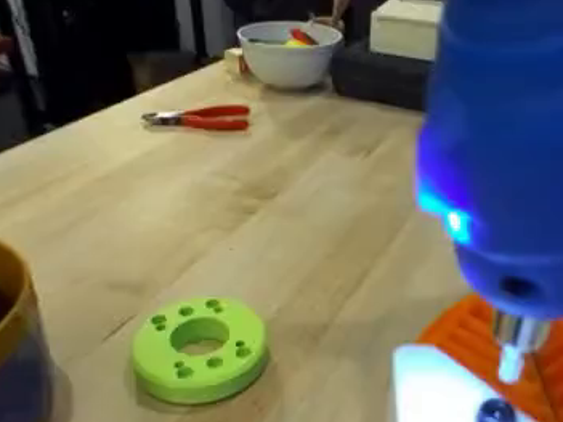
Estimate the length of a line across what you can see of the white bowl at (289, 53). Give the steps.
True size ≈ 12.8 cm
Edge pixels: (243, 55), (332, 55)
Size in the image = 332 - 243 = 89 px
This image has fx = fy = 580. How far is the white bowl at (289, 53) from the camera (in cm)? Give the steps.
Depth = focal length · true size / size in the image = 580 · 12.8 / 89 = 83.4 cm
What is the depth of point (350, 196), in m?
0.599
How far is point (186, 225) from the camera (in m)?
0.541
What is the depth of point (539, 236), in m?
0.086
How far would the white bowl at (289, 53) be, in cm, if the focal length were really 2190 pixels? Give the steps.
Depth = focal length · true size / size in the image = 2190 · 12.8 / 89 = 315.0 cm
